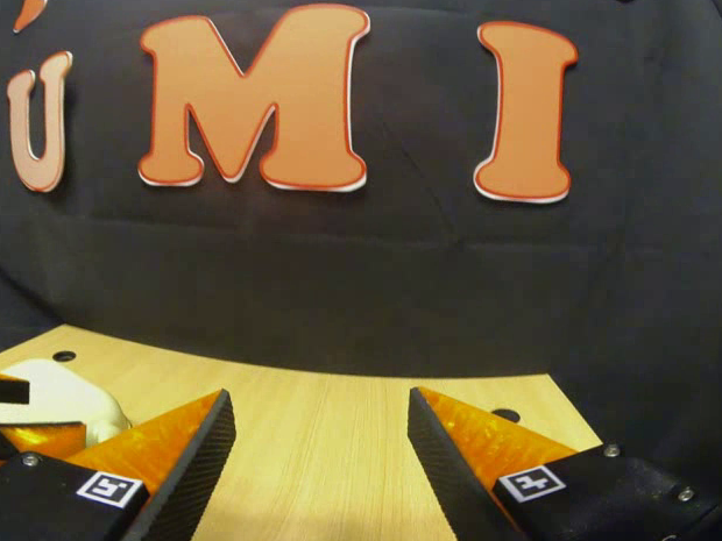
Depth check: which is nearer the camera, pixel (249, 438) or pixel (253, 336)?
Pretty sure it's pixel (249, 438).
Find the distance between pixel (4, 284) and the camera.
Maybe 69 cm.
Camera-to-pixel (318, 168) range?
I'd say 54 cm.
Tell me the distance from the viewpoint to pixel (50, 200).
The depth is 60 cm.
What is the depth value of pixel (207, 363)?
I'd say 74 cm.
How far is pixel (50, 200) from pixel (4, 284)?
Somewhere around 40 cm.
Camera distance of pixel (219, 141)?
53 cm from the camera.
